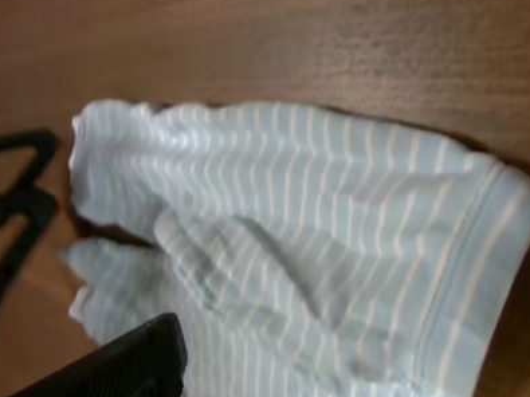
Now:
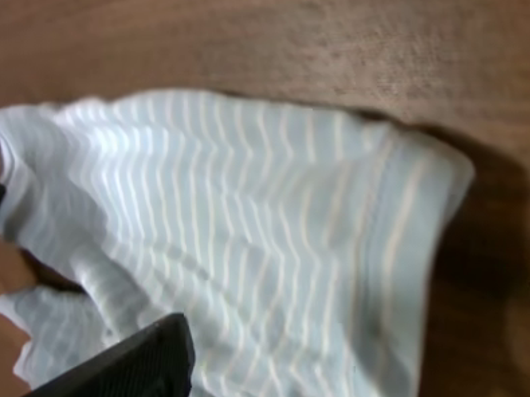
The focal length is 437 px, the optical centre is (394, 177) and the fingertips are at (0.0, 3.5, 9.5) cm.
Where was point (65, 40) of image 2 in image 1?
[136, 34]
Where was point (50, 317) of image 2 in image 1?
[111, 266]
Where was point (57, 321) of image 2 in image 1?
[117, 270]
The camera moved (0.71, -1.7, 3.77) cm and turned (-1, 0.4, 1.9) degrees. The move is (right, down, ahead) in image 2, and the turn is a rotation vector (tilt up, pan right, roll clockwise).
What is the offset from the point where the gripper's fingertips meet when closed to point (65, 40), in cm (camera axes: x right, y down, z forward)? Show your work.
Match in image 1: (136, 34)
Lens distortion: small
Corrected for the turn = (136, 34) rotated by (1, -0.4, -1.9) degrees = (126, 34)
Disparity in x = 126 - 65 = 61 px
Pixels from centre = 126 - 394 = -268 px
Depth = (focal length * move right - pixels from centre * move ahead) / disparity = (437 * 0.71 - (-268) * 3.77) / 61 = (310.27 - (-1010.36)) / 61 = 1320.63 / 61 = 21.6 cm
Right of the camera ~ -16.5 cm
Down from the camera ~ -6.8 cm
Offset = (right, down, depth) - fingertips = (-16.5, -6.8, 21.6) - (0.0, 3.5, 9.5) = (-16.5, -10.3, 12.1) cm
Between the fingers? no
